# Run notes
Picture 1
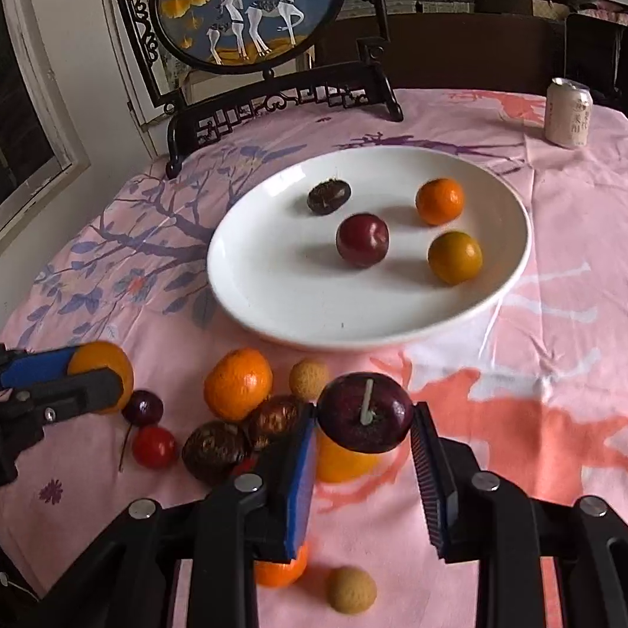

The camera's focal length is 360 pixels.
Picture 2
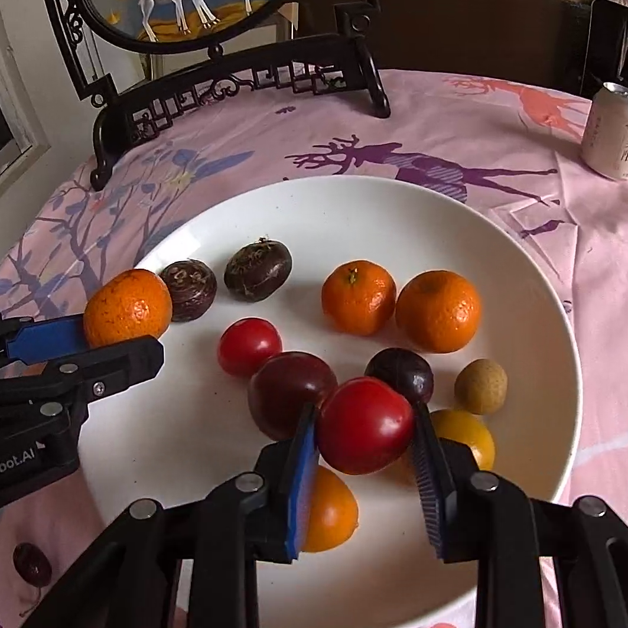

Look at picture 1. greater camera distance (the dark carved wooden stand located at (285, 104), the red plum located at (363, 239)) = The dark carved wooden stand.
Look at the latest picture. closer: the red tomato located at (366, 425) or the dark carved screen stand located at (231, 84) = The red tomato.
